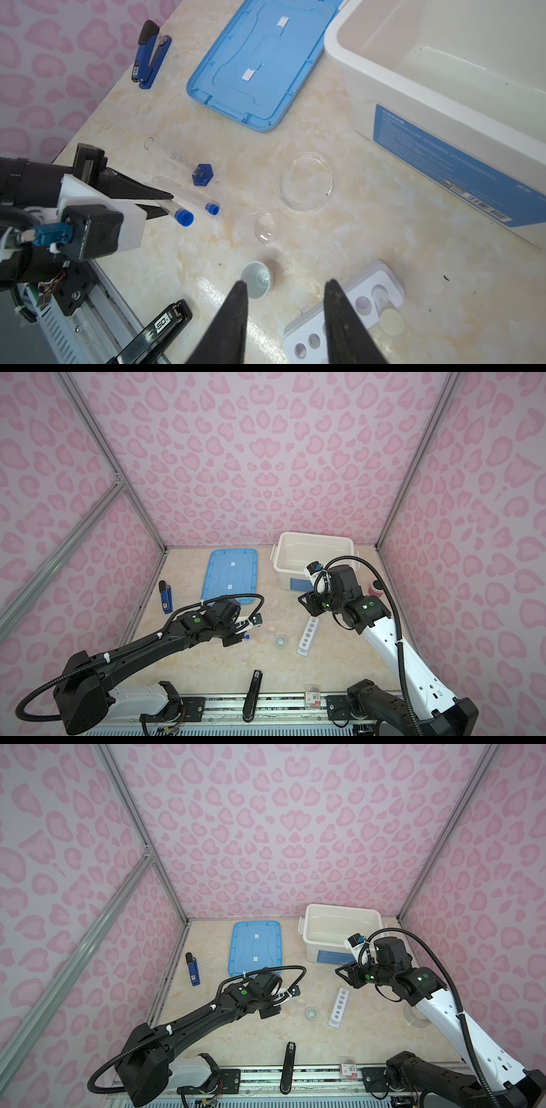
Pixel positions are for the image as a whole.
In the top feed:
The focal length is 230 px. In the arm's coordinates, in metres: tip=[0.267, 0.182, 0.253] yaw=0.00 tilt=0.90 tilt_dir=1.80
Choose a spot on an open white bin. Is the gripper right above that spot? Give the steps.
Open white bin: pixel (454, 142)
Spot straight below the gripper: (331, 273)
Gap right in the picture ≈ 0.132 m
Gap up in the picture ≈ 0.107 m
Picture right, in the arm's axes = (cos(yaw), sin(yaw)) = (cos(0.00), sin(0.00)) = (1.000, 0.000)
Picture up, in the arm's axes = (-sin(yaw), cos(yaw)) = (0.000, 1.000)
Move = gap right · picture right + gap up · picture up = 0.132 · (1.000, 0.000) + 0.107 · (0.000, 1.000) = (0.132, 0.107) m
Goal = tip + move = (0.267, 0.182) + (0.132, 0.107) = (0.399, 0.289) m
Distance to move = √(0.132² + 0.107²) = 0.170 m
Lined up (within 0.02 m)? 0.170 ≥ 0.02, so no
